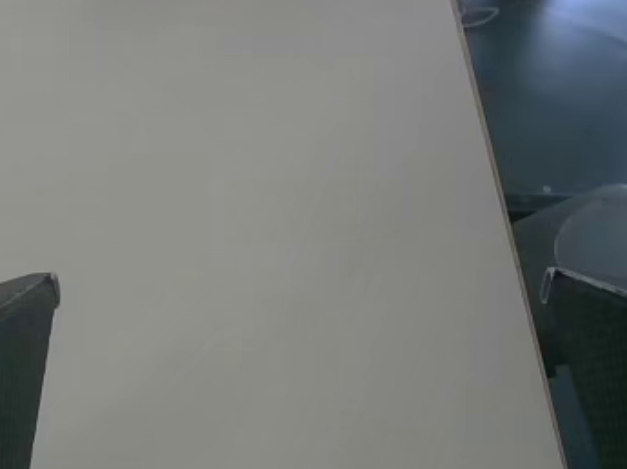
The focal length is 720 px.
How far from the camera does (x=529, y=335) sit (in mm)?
255

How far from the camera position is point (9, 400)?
7.6 cm

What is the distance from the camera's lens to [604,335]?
0.092 meters

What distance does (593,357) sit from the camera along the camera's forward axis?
0.308 ft
